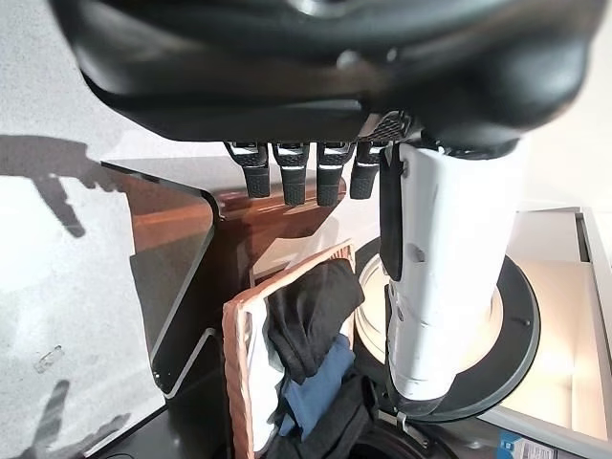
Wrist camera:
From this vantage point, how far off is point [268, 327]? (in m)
0.329m
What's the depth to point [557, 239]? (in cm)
103.9cm
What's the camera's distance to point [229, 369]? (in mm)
341mm
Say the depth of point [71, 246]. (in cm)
50.6cm
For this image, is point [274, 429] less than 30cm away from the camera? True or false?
false
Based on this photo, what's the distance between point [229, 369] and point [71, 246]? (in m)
0.370m
